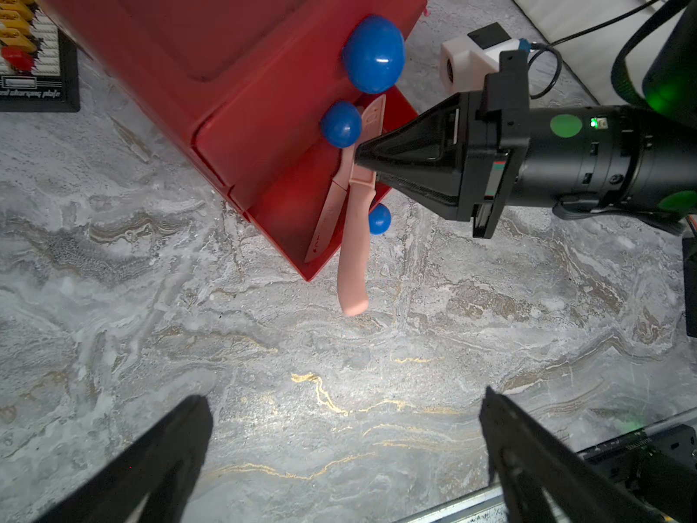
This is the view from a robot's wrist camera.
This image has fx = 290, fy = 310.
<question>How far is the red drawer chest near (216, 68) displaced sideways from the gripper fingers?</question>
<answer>Best guess: 49mm to the left.</answer>
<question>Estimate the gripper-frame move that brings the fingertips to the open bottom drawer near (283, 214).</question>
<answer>Move the gripper 68mm to the left, 22mm down and 229mm forward.</answer>
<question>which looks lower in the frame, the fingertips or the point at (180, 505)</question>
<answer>In the frame, the point at (180, 505) appears lower than the fingertips.</answer>
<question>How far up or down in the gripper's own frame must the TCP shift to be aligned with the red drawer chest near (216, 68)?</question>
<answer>In the gripper's frame, the vertical correction needed to align with the red drawer chest near (216, 68) is 94mm up.</answer>
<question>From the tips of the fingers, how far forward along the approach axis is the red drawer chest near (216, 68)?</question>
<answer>63mm or so.</answer>
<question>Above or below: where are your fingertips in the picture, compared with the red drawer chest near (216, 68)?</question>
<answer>In the picture, the fingertips are below the red drawer chest near (216, 68).</answer>
